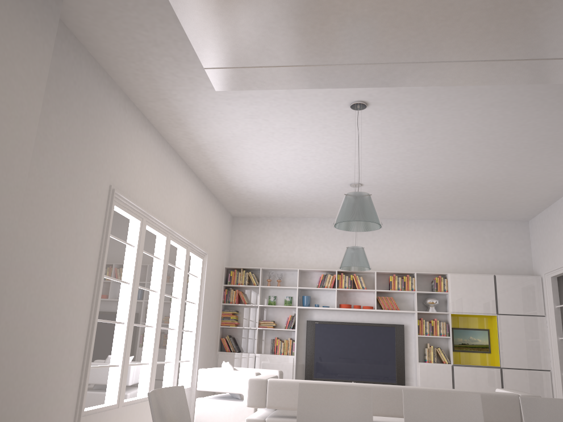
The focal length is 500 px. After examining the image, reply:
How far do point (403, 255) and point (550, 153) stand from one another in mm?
3606

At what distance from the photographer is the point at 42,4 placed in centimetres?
335

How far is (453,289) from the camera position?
8438 mm

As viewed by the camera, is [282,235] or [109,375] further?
[282,235]

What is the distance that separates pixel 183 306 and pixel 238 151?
2.26m

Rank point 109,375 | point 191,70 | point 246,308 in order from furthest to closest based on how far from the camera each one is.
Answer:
point 246,308 → point 109,375 → point 191,70

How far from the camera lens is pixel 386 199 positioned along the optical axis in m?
8.09

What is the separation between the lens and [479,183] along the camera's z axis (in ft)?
23.3

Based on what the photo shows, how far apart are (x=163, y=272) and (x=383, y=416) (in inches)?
119

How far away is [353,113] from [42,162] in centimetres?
300

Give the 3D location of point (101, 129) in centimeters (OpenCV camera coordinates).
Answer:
(-163, -74, 456)

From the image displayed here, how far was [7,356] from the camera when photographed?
3.36m

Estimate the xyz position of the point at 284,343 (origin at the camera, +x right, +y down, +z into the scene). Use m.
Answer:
(0.06, 2.25, 8.63)

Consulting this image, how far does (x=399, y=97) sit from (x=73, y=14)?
116 inches

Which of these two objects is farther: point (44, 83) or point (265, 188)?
point (265, 188)

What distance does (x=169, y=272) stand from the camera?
647cm

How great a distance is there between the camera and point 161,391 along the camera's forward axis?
7.97ft

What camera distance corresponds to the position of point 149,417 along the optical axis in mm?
5787

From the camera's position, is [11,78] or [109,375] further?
[109,375]

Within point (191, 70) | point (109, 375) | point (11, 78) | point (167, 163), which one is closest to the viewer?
point (11, 78)

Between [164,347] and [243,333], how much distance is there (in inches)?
110

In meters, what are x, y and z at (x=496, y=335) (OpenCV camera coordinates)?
(3.50, 2.03, 8.25)

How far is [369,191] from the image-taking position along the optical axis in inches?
304
